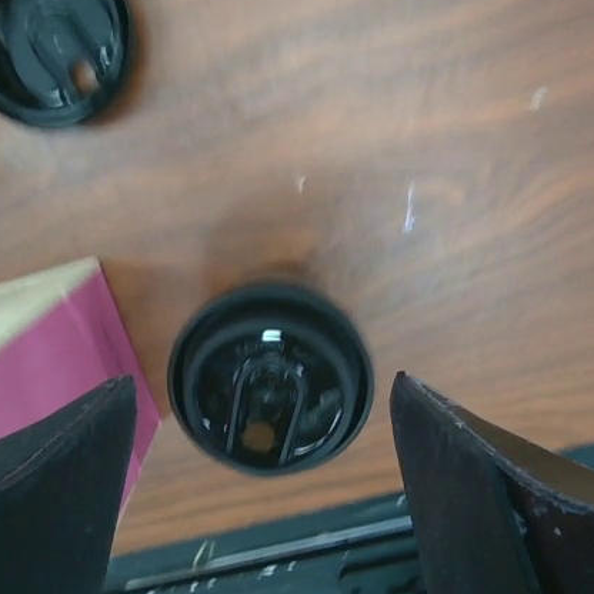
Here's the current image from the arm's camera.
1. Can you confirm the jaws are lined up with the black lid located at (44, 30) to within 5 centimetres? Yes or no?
no
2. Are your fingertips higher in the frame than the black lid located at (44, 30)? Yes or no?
no
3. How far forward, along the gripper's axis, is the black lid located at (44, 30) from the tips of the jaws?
roughly 21.4 centimetres
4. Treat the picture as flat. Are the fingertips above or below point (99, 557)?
above
